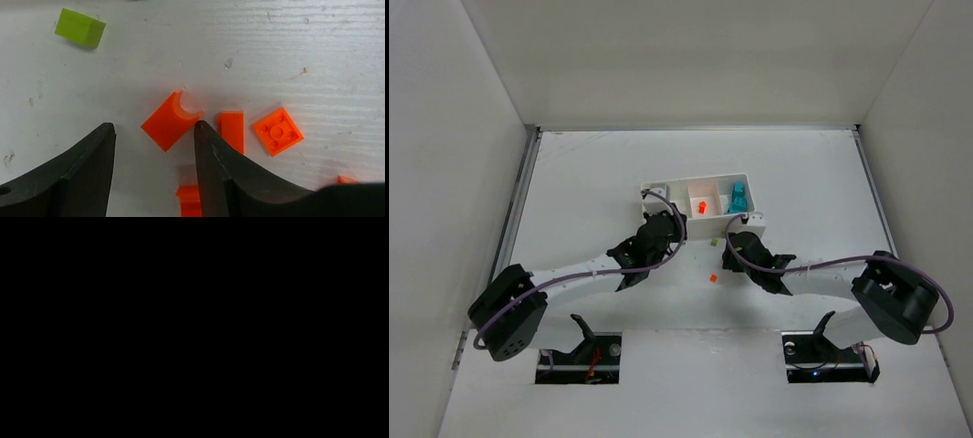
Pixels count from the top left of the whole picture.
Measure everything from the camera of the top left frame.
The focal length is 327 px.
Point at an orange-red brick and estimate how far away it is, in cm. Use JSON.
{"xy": [172, 120], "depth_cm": 14.1}
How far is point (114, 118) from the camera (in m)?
0.163
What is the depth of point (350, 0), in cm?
13.5
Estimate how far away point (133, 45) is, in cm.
15.8
